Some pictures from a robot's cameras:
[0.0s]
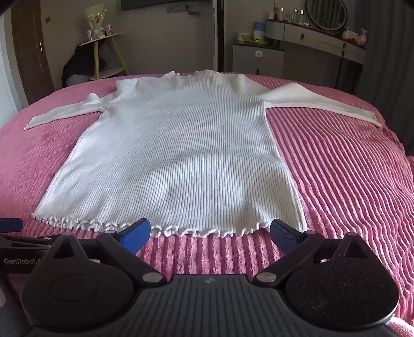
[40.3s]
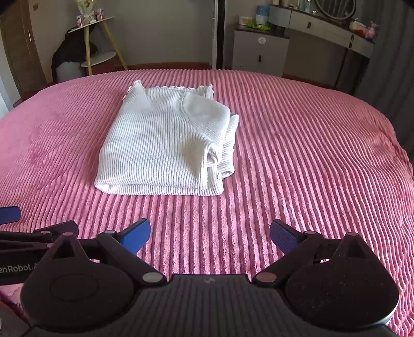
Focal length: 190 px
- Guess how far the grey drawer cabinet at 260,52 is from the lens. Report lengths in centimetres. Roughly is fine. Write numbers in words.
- one hundred sixteen centimetres
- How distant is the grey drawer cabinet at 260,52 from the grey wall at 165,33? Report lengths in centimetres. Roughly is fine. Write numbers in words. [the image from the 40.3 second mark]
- ninety-seven centimetres
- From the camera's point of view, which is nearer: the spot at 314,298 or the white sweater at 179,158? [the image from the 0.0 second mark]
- the spot at 314,298
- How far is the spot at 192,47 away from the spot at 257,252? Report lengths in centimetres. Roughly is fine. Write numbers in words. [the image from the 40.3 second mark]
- one hundred ninety-three centimetres
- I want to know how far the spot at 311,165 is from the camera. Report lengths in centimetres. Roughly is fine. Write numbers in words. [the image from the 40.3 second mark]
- thirty-one centimetres
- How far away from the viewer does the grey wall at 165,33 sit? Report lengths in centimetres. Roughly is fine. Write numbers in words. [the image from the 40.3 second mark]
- one hundred forty-seven centimetres
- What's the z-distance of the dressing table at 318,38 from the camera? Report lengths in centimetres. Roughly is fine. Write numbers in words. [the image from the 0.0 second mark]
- one hundred three centimetres
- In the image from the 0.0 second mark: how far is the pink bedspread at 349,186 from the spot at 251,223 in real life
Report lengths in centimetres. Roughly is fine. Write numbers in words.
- twenty centimetres
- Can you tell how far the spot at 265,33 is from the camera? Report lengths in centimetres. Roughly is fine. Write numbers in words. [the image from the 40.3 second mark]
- one hundred five centimetres
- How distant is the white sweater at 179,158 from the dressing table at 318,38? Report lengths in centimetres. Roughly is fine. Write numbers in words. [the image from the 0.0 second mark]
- one hundred fifty-two centimetres
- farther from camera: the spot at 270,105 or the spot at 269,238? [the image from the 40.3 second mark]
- the spot at 270,105
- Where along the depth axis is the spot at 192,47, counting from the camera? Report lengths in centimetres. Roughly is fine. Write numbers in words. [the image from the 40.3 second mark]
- one hundred fifty-nine centimetres
